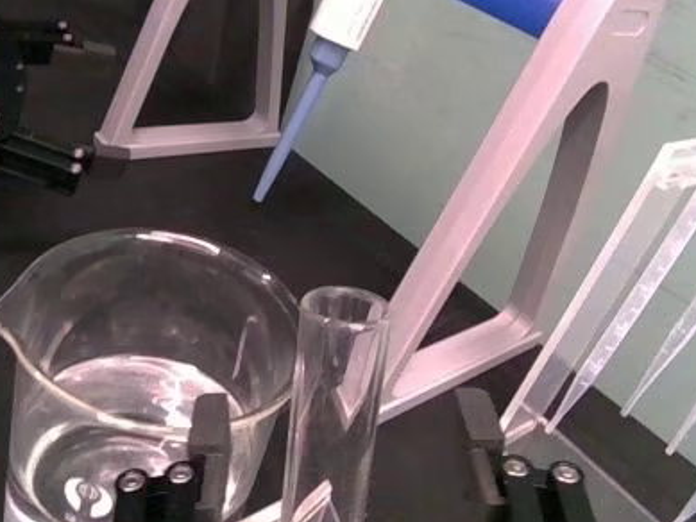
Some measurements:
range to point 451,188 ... 876 mm.
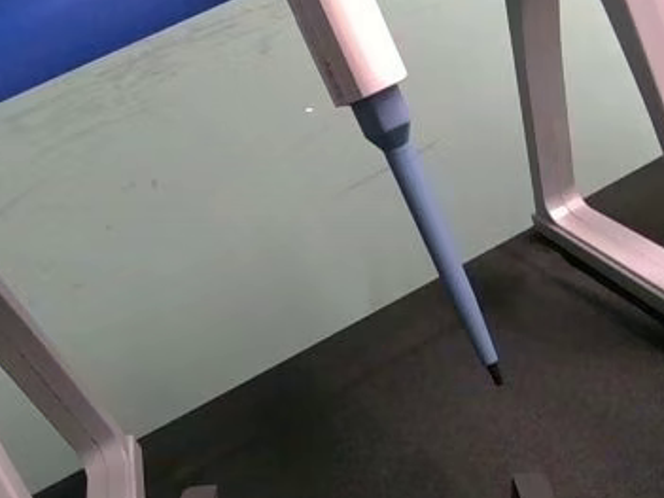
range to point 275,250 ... 728 mm.
